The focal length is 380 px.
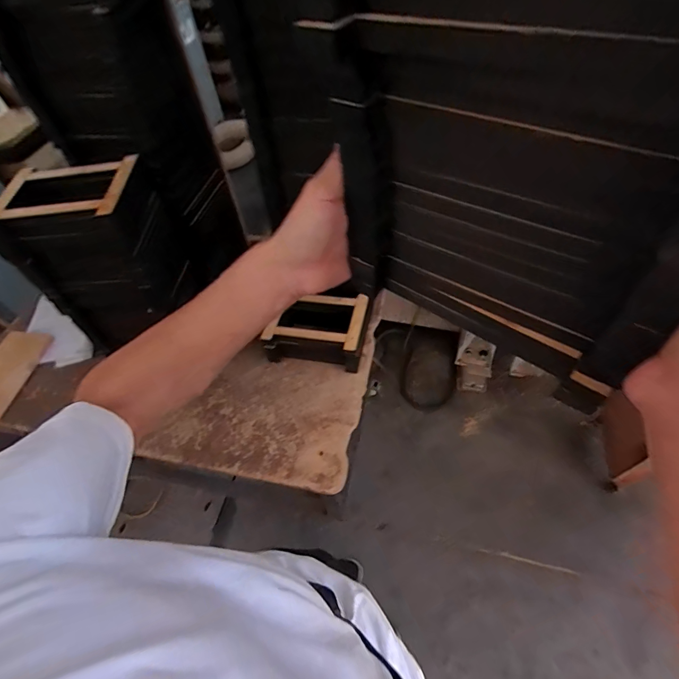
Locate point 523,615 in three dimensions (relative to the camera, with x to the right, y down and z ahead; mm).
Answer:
(607, 912, 1227)

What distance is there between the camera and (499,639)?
47.69 inches

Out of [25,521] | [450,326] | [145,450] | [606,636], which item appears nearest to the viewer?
[25,521]

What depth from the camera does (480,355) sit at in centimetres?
165.2

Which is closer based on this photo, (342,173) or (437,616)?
(342,173)

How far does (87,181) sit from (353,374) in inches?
28.69

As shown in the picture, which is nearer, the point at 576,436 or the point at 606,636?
the point at 606,636

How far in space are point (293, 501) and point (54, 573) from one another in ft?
4.553

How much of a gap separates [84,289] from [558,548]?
5.972ft

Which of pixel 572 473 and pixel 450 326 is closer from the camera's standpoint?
pixel 572 473

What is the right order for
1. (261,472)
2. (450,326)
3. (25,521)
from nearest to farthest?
(25,521) → (261,472) → (450,326)

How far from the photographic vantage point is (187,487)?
1.512m

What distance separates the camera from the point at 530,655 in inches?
46.12

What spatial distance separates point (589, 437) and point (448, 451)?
57.1cm

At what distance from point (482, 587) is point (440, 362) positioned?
36.38 inches

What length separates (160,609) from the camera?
0.216 m

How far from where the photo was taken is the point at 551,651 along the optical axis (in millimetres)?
1164

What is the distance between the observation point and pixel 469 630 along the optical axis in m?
1.244

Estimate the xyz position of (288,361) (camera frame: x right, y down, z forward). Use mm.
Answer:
(-143, 65, 1071)

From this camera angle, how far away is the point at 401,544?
1413mm

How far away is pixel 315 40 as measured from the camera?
0.779 feet

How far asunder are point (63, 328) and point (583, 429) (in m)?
2.023

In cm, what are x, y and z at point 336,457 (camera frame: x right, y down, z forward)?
(-0.6, 27.2, 86.1)
